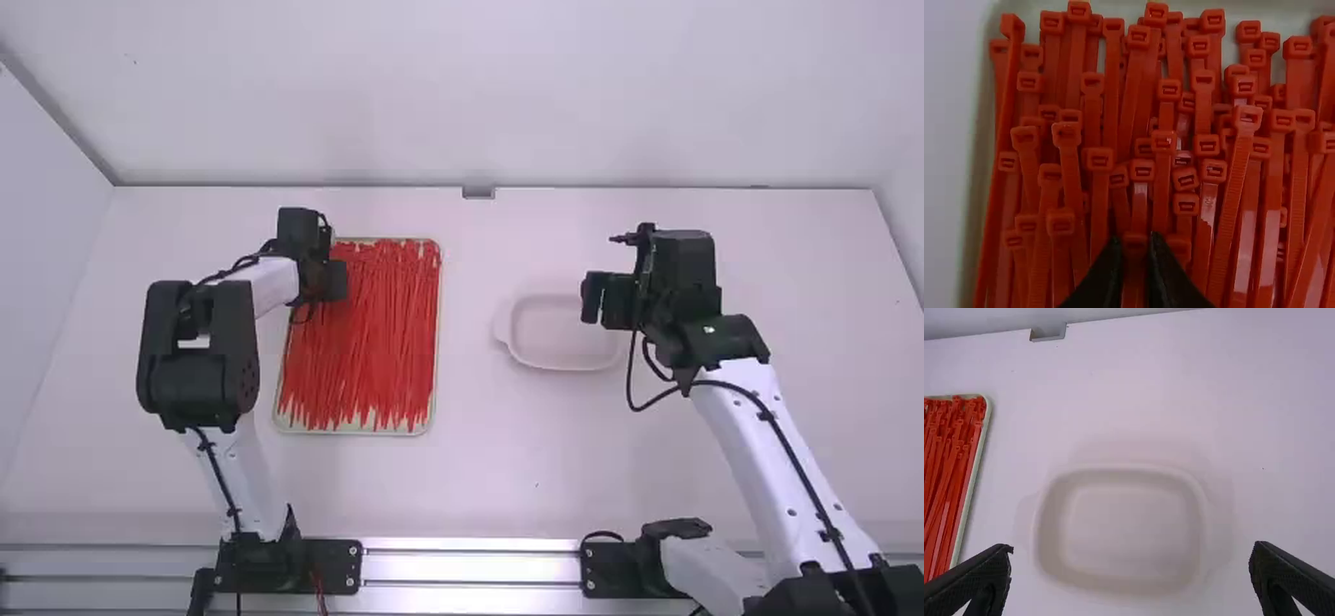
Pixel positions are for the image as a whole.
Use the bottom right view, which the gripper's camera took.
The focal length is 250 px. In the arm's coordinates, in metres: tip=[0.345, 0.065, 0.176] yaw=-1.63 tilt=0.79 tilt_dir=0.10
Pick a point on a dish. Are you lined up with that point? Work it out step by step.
Dish: at (1117, 476)
Spot straight below the gripper: (1162, 552)
Gap right in the image: about -0.048 m
Gap up in the image: about 0.087 m
Image right, in the arm's axes = (cos(yaw), sin(yaw)) = (cos(-1.63), sin(-1.63)) = (-0.059, -0.998)
Image up, in the arm's axes = (-sin(yaw), cos(yaw)) = (0.998, -0.059)
Move = gap right * image right + gap up * image up = -0.048 * (-0.059, -0.998) + 0.087 * (0.998, -0.059) = (0.090, 0.043) m
New position = tip + move = (0.345, 0.065) + (0.090, 0.043) = (0.435, 0.108) m
Distance to move = sqrt(0.090^2 + 0.043^2) = 0.100 m
Lined up (within 0.02 m)? 0.100 >= 0.02, so no
